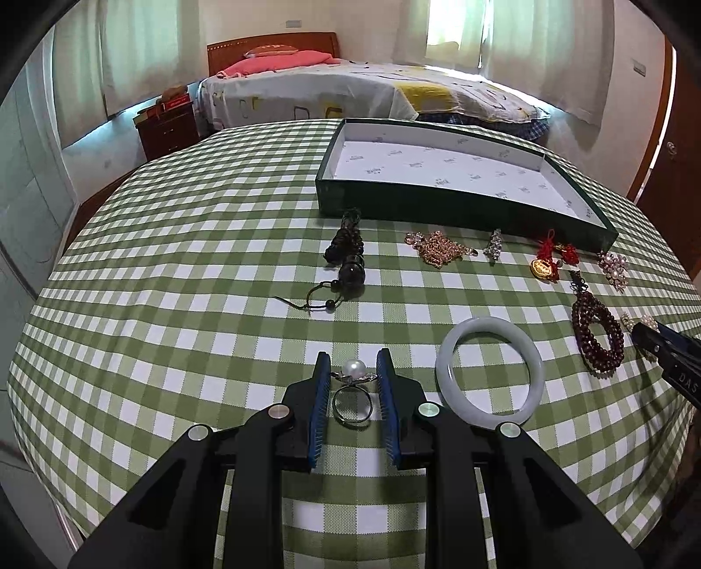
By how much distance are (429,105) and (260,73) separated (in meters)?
1.45

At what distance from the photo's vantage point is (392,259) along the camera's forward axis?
0.625 ft

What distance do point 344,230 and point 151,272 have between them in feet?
0.55

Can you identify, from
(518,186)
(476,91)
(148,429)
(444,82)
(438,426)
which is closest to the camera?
(438,426)

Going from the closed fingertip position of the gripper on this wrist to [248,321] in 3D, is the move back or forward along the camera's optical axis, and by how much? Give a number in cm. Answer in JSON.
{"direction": "forward", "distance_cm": 2.5}

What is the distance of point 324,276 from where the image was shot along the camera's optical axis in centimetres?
17.9

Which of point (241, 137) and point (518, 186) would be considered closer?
point (518, 186)

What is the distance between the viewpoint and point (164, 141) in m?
1.36

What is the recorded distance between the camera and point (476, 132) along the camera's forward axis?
0.49 m

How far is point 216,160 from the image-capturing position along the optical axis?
325 millimetres

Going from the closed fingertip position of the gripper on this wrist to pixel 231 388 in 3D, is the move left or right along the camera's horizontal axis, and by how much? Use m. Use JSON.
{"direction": "left", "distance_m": 0.066}

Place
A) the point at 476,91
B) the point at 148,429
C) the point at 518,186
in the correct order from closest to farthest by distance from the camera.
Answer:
the point at 148,429
the point at 518,186
the point at 476,91

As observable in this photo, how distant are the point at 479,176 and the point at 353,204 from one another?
195 mm

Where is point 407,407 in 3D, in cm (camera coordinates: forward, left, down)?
(7.8, -1.7, 3.6)

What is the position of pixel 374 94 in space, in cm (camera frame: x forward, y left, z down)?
(53.7, -5.1, -49.5)

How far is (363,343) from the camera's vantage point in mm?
148

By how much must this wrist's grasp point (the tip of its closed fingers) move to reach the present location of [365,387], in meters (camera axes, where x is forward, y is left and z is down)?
(0.000, -0.006, 0.013)

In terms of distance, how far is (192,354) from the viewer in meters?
0.14

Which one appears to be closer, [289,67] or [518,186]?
[518,186]

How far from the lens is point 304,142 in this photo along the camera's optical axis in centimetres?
35.1

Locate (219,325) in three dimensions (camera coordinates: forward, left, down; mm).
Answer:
(152, 84, 20)

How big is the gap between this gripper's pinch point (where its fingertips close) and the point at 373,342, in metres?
0.02

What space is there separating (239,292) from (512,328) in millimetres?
177

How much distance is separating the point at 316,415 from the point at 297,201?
0.684ft

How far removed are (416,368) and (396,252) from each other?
0.299 feet

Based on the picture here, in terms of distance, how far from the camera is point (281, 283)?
174 millimetres

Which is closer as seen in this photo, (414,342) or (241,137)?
(414,342)
